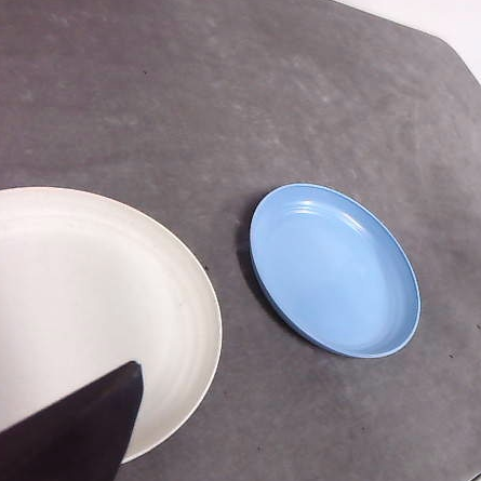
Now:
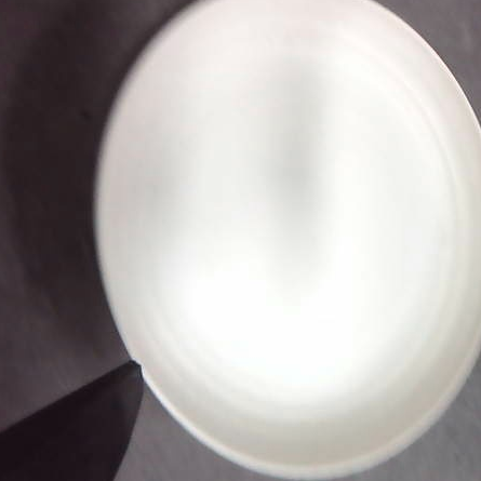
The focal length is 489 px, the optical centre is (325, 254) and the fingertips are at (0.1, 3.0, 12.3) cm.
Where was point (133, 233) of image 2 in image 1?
out of view
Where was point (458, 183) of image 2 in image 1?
[174, 266]
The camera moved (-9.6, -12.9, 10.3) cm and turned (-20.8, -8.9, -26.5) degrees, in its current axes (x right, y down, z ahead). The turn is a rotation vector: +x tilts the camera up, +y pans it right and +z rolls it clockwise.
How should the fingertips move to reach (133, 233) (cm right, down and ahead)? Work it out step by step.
Match in image 1: out of view, so can't triangulate
Depth: about 18.9 cm
Right of the camera = (x - centre x) * depth / focal length = (133 - 325) * 18.9 / 489 = -7.4 cm
Down from the camera = (y - centre y) * depth / focal length = (233 - 254) * 18.9 / 489 = -0.8 cm
From the fingertips = (right, down, depth) - fingertips = (-7.4, -0.8, 18.9) - (0.1, 3.0, 12.3) = (-7.5, -3.8, 6.6) cm
Between the fingers? no
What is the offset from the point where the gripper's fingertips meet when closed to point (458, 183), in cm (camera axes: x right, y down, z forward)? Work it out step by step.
Match in image 1: (174, 266)
Lens distortion: small
With the camera's turn undone = (174, 266) rotated by (20.8, 8.9, 26.5) degrees = (296, 34)
Parallax in x = 296 - 458 = -162 px
Pixels from centre = 296 - 325 = -29 px
Depth = (focal length * move right - pixels from centre * move ahead) / parallax = (489 * (-9.6) - (-29) * 10.3) / (-162) = (-4694.4 - (-298.7)) / (-162) = -4395.7 / (-162) = 27.1 cm
Right of the camera = (x - centre x) * depth / focal length = (458 - 325) * 27.1 / 489 = 7.4 cm
Down from the camera = (y - centre y) * depth / focal length = (183 - 254) * 27.1 / 489 = -3.9 cm
From the fingertips = (right, down, depth) - fingertips = (7.4, -3.9, 27.1) - (0.1, 3.0, 12.3) = (7.3, -6.9, 14.8) cm
Between the fingers? no
